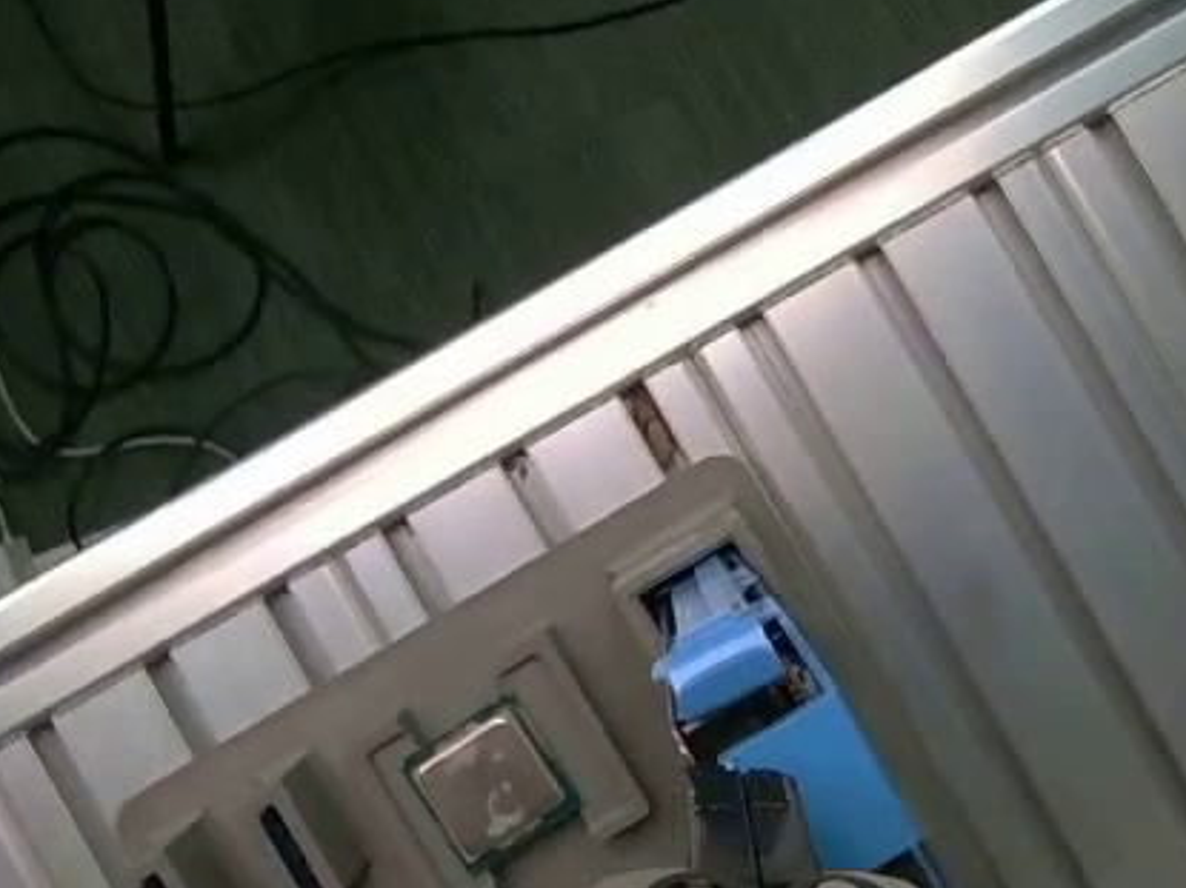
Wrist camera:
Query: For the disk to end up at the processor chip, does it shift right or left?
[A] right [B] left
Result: [B] left
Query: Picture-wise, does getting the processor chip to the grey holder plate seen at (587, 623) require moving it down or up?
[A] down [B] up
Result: [B] up
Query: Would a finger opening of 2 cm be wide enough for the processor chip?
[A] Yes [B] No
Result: [B] No
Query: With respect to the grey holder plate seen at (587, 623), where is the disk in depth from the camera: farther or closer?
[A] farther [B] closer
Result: [B] closer
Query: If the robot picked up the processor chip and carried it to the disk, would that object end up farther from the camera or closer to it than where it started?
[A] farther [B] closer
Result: [B] closer
